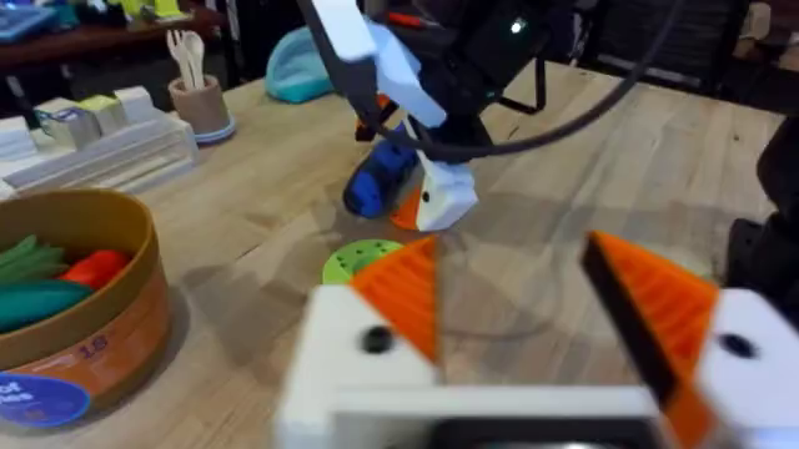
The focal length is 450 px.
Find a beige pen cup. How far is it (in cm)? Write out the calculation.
Position in the image: (201, 107)
Endpoints: (178, 111), (223, 96)
Span in the image = sqrt((223 - 178)^2 + (111 - 96)^2) = 47 px
Actual span: about 5.6 cm
Depth = focal length * actual span / span in the image = 450 * 5.6 / 47 = 53.6 cm
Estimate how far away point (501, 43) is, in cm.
33.1
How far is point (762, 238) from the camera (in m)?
0.38
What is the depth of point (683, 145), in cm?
64.0
